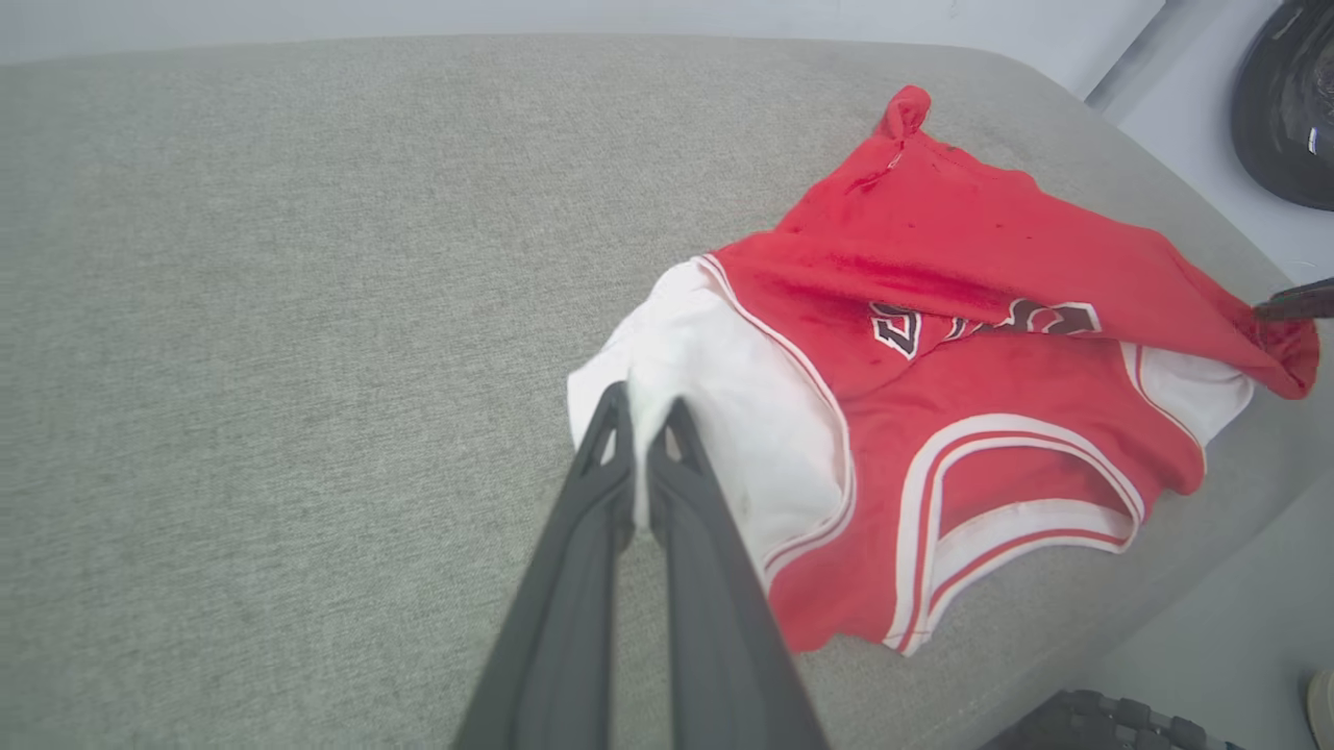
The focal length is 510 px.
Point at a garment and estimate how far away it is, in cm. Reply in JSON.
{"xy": [938, 441], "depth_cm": 22.8}
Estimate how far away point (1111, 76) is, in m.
0.952
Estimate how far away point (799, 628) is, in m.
0.187
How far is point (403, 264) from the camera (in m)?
0.231
